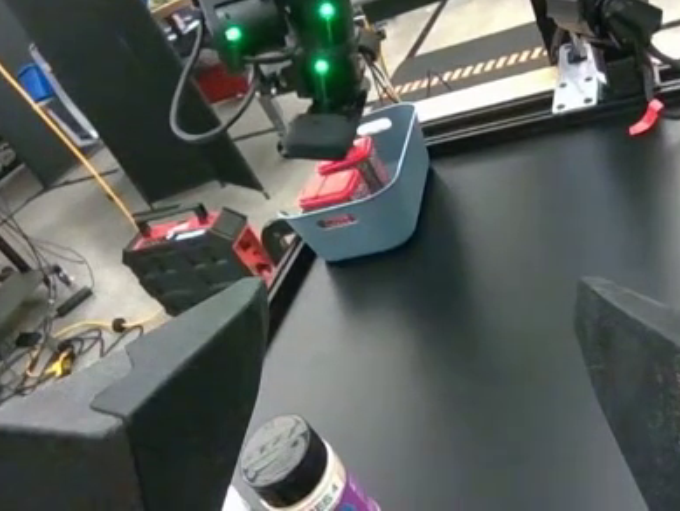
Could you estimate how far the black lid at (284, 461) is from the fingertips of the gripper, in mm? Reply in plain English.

The straight-line distance between the gripper tips and the black lid at (284, 461) is 227 mm.

